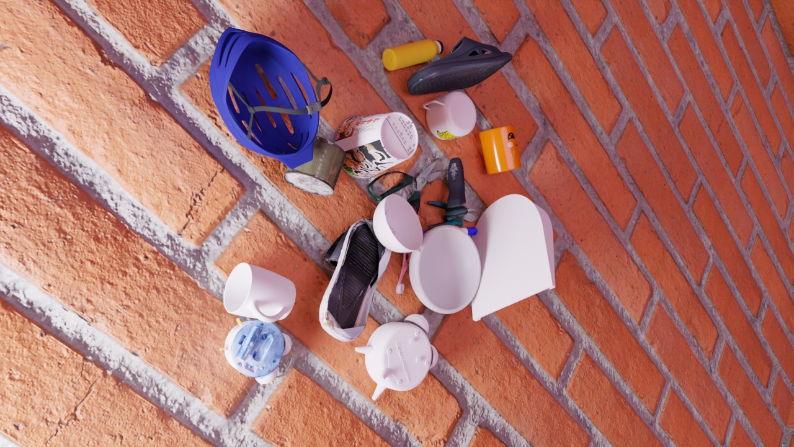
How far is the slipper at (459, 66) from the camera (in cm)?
120.0
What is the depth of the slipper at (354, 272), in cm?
102.0
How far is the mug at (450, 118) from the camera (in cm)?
119.1
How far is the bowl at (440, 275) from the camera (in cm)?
115.4
